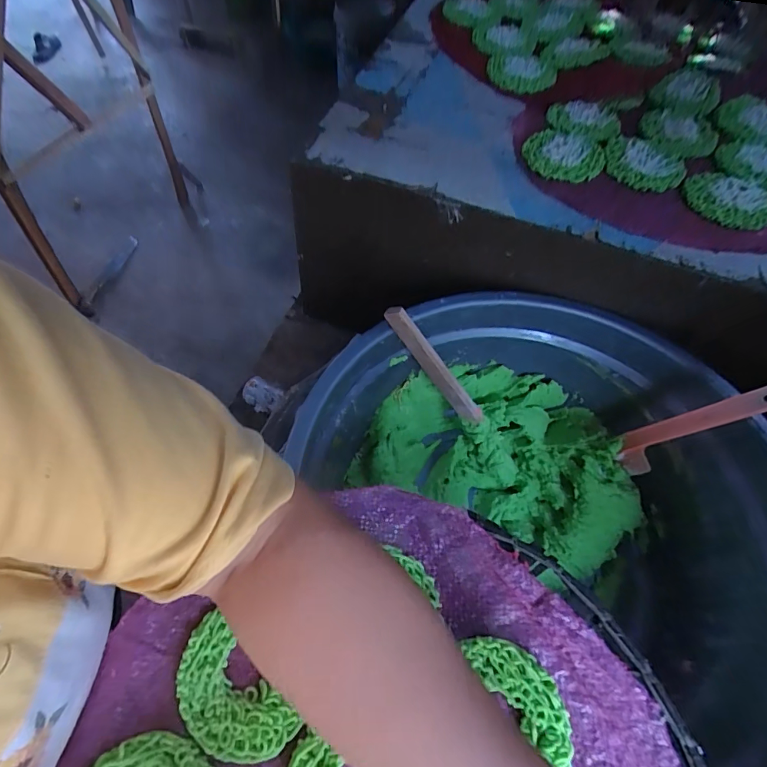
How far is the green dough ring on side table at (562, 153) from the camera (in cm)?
42.5
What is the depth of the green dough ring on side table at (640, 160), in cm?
42.2
